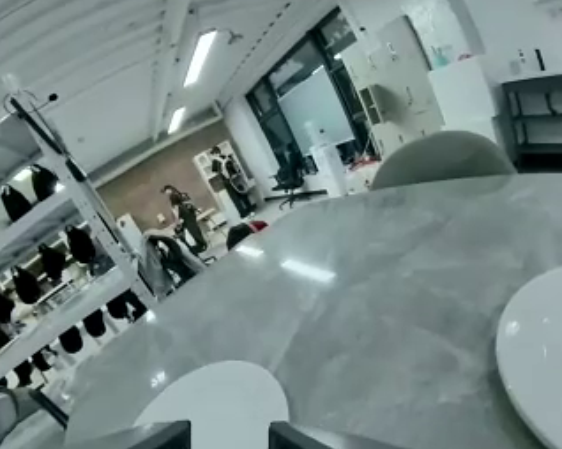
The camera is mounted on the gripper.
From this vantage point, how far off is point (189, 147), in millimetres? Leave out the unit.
4898

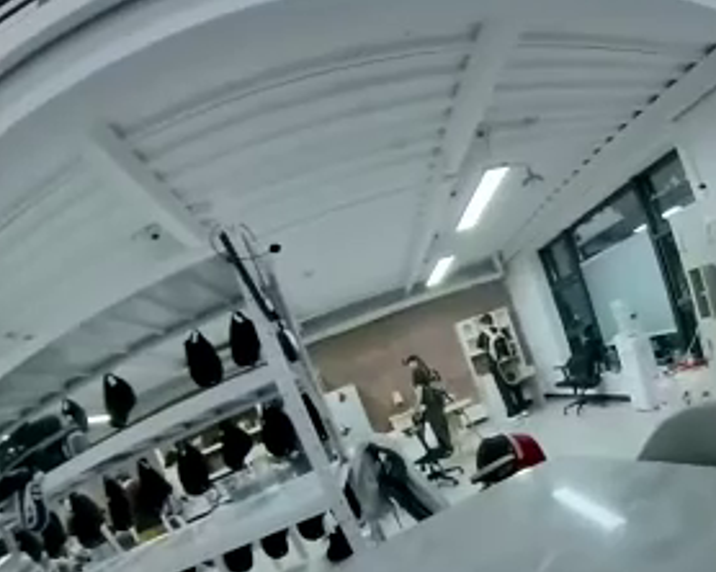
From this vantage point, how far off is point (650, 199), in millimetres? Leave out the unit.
3602

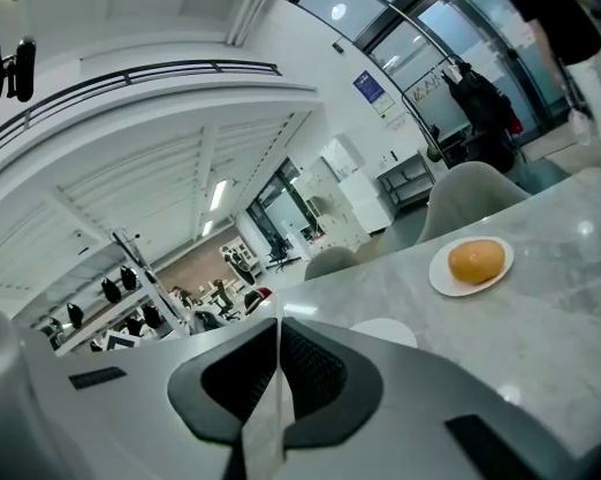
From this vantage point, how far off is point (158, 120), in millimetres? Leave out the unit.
1031

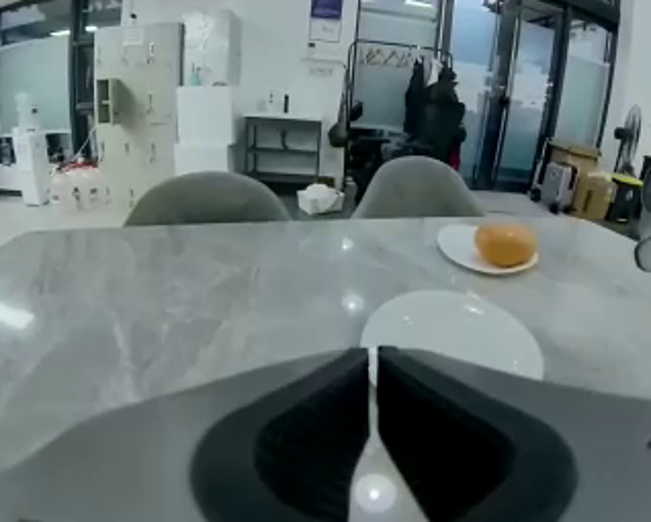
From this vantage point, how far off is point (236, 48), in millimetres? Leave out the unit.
2428

